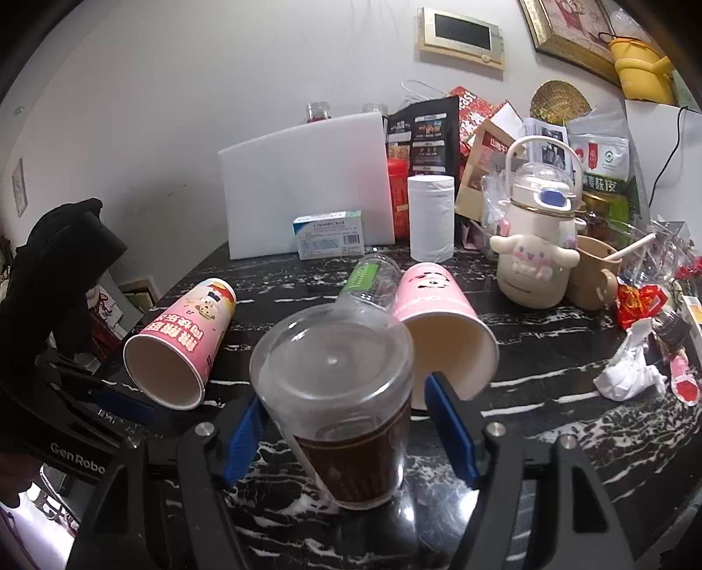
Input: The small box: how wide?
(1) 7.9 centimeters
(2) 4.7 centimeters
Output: 1
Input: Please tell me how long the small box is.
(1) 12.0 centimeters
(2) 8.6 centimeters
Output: 1
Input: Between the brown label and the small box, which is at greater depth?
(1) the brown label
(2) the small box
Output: 2
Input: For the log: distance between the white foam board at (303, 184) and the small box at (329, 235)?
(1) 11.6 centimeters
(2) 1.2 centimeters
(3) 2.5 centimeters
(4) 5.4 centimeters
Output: 1
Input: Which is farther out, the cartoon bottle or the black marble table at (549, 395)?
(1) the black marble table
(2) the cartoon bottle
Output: 2
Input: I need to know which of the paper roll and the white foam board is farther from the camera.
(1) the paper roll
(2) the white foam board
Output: 2
